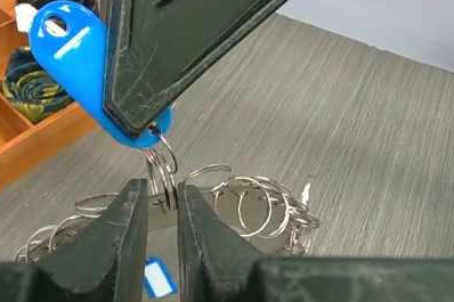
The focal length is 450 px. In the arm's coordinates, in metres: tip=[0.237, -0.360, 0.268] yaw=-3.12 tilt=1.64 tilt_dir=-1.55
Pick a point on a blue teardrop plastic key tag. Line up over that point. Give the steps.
Blue teardrop plastic key tag: pixel (71, 54)
Spot straight below the gripper: (160, 189)
Offset right in the picture ≈ -0.023 m
Offset up in the picture ≈ 0.008 m
Picture right, in the arm's axes = (cos(yaw), sin(yaw)) = (cos(-3.12), sin(-3.12)) = (-1.000, -0.022)
Picture up, in the arm's axes = (-sin(yaw), cos(yaw)) = (0.022, -1.000)
Move = offset right · picture right + offset up · picture up = -0.023 · (-1.000, -0.022) + 0.008 · (0.022, -1.000) = (0.023, -0.007) m
Target = tip + move = (0.237, -0.360) + (0.023, -0.007) = (0.260, -0.367) m
Length of the move = √(0.023² + (-0.007)²) = 0.024 m
Lined up before moving (within 0.02 m)? 0.024 ≥ 0.02, so no
